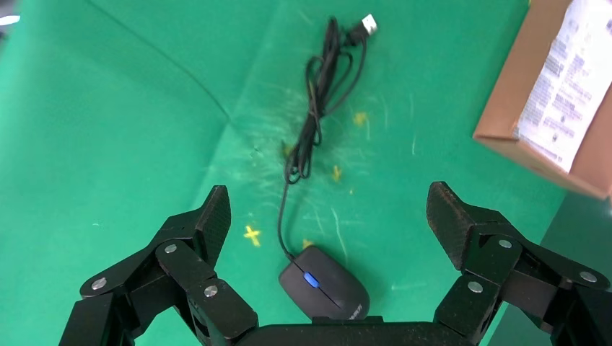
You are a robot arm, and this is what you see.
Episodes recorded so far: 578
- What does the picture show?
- A black gripper is open over a wired computer mouse with a bundled cable, with a cardboard box off to the right.
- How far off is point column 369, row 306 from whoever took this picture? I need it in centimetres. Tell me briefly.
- That's 33.6 centimeters.
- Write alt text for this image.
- Black wired mouse with a blue scroll wheel between two gripper jaws on a green surface.
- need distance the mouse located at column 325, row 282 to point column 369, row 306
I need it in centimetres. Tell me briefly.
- It's about 6.9 centimeters.
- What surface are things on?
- A scuffed green surface with yellow marks
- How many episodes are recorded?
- So far, 578 episodes have been recorded.
